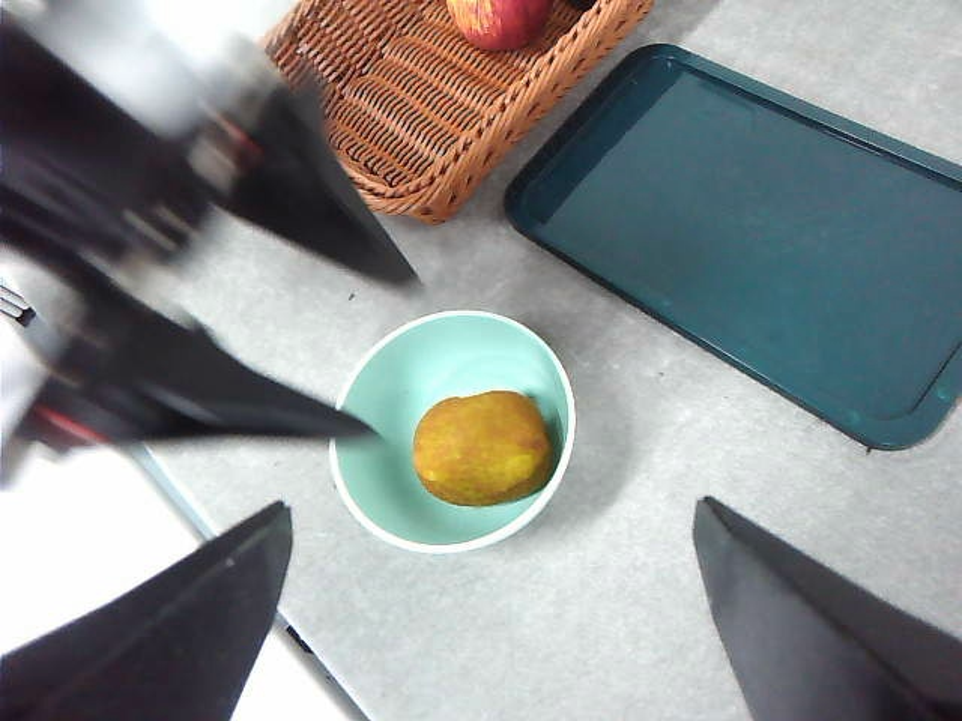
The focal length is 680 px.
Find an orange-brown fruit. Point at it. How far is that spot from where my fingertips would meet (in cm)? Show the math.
Where the fingertips would meet: pixel (498, 520), depth ≈ 12.3 cm
Orange-brown fruit: pixel (481, 445), depth ≈ 32.0 cm
Forward = object depth - fingertip depth = 32.0 - 12.3 = 19.7 cm
Right of the fingertips ≈ -0.6 cm
Down from the fingertips ≈ 1.2 cm
Total distance = √(forward² + right² + down²) = √(19.7² + (-0.6)² + 1.2²) = 19.7 cm
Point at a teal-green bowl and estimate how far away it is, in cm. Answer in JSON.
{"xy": [394, 377], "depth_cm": 36.1}
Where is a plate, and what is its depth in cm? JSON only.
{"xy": [752, 226], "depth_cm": 38.4}
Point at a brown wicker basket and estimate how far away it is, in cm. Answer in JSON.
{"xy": [408, 105], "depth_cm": 47.4}
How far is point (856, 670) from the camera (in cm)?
7.6
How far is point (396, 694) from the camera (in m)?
0.327
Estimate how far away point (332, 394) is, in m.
0.405
